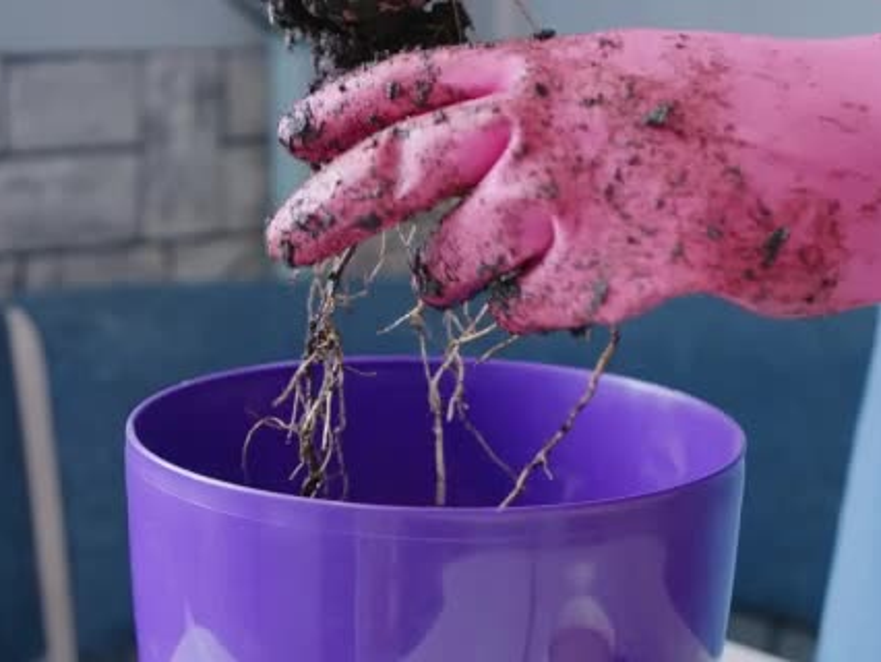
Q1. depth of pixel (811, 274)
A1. approximately 64.6cm

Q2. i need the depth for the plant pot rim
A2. approximately 59.8cm

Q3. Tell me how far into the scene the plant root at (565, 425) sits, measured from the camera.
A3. approximately 73.4cm

